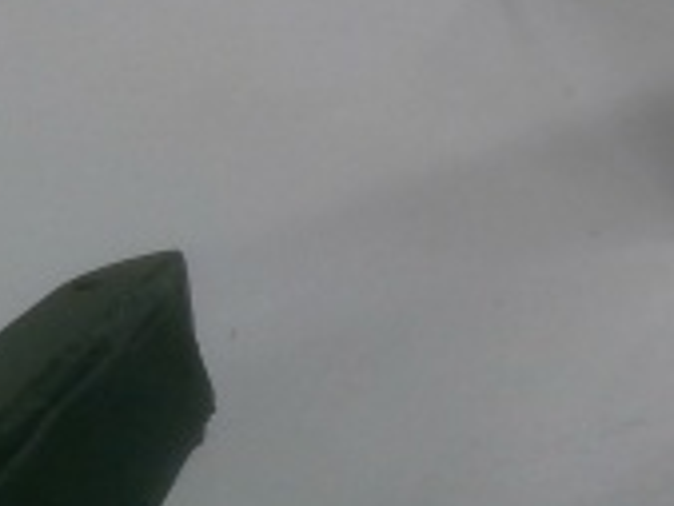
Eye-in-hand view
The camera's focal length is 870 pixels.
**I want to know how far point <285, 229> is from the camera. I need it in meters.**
The camera is 0.216 meters from point <285, 229>.

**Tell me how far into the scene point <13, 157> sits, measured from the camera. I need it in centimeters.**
Somewhere near 24.6 centimeters.

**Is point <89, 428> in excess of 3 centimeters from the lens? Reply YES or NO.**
YES

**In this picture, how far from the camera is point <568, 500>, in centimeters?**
Close to 15.7 centimeters.

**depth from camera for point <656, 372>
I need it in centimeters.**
It's roughly 17.4 centimeters from the lens.

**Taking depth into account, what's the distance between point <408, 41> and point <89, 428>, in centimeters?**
Best guess: 21.3 centimeters.

